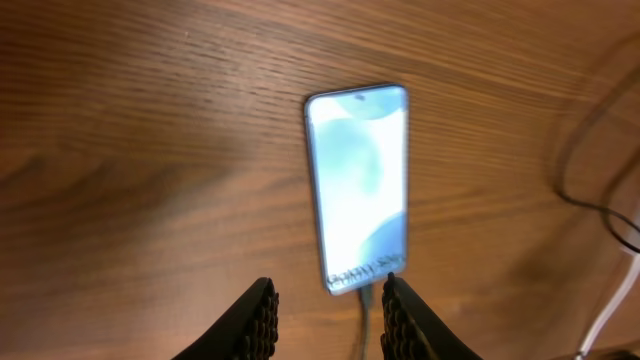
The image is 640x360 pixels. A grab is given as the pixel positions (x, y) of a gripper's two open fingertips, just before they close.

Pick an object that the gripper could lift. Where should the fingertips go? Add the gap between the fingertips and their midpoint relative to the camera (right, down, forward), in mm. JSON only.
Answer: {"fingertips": [[303, 211], [408, 181]], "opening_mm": 90, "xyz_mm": [29, 11, 245]}

